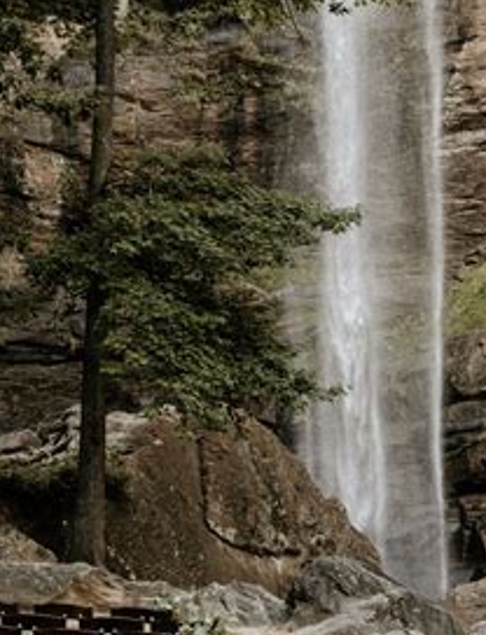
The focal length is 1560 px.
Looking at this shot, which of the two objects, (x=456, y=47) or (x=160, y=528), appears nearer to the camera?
(x=160, y=528)

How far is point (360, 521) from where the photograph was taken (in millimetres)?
29593

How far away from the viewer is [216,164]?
20734 mm

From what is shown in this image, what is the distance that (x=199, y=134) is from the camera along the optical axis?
33370 millimetres

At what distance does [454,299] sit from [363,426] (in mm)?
3251

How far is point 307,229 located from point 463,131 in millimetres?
13870

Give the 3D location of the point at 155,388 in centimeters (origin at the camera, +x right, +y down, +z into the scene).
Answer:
(-103, 84, 1860)

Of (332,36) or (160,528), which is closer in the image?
(160,528)

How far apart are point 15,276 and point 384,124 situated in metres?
8.61

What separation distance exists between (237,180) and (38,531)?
17.4 feet

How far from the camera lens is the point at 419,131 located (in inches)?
1308

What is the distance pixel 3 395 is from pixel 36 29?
10.6 meters

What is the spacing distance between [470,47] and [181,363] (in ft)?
56.2

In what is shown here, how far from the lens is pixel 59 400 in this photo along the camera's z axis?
30.8 metres

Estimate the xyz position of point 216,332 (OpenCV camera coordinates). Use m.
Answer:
(-0.32, 0.18, 18.58)

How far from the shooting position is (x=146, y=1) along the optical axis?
2281cm

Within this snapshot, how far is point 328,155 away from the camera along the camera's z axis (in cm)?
3347

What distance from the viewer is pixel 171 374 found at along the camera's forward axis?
17972 mm

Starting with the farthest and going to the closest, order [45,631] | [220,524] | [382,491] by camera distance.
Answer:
[382,491] → [220,524] → [45,631]

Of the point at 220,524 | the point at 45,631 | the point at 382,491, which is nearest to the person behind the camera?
the point at 45,631

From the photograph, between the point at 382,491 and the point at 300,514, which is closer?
the point at 300,514

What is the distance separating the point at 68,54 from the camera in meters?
23.3

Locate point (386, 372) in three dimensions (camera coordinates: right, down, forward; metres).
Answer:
(2.88, 1.10, 31.21)
